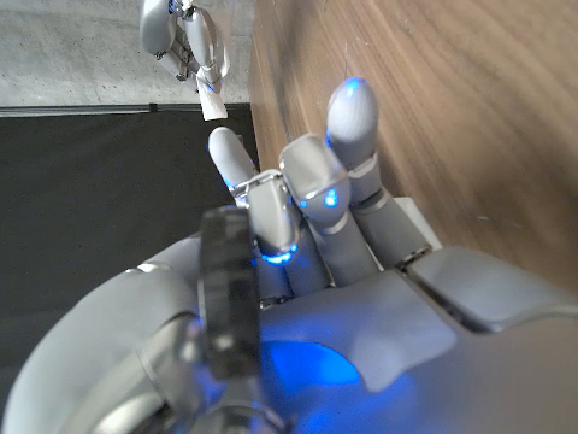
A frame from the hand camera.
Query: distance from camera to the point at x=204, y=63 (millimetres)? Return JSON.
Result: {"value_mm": 352}
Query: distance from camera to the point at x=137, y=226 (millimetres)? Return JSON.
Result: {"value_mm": 654}
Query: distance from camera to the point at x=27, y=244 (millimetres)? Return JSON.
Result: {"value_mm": 575}
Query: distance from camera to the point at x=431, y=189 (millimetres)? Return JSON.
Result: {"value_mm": 203}
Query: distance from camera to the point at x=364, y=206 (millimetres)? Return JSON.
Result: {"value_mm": 100}
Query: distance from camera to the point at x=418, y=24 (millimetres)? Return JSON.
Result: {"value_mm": 210}
